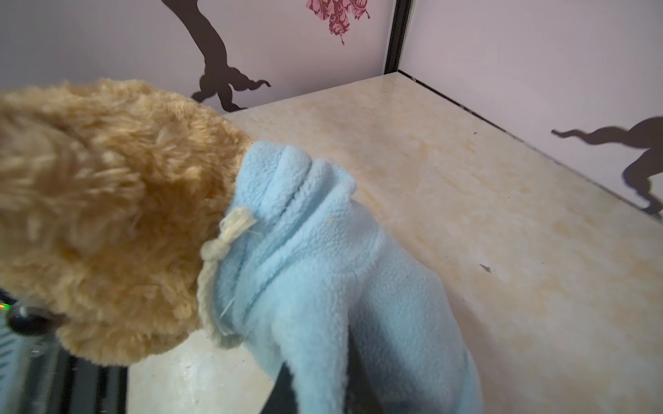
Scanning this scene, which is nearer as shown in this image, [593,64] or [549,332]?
[549,332]

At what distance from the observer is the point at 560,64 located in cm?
42.7

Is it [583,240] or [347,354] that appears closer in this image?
[347,354]

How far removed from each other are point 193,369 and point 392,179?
357 mm

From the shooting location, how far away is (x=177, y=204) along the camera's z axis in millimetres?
83

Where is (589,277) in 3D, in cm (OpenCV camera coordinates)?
(33.8, 9.7, 29.3)

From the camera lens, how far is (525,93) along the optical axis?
0.482 meters

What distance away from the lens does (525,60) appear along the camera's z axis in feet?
1.536

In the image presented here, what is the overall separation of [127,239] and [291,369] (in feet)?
0.208

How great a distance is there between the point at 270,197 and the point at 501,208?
1.342ft

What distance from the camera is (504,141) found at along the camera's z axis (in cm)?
47.8

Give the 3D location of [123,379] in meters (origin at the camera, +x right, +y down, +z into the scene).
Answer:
(-0.190, 0.166, 0.224)

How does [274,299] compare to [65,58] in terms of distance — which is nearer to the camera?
[274,299]

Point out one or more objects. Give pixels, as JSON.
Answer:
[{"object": "knotted cream cord", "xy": [219, 244]}]

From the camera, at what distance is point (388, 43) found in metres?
0.710

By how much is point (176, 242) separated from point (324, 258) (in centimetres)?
5.4

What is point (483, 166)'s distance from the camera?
42.7 centimetres

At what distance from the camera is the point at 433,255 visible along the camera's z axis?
310 millimetres
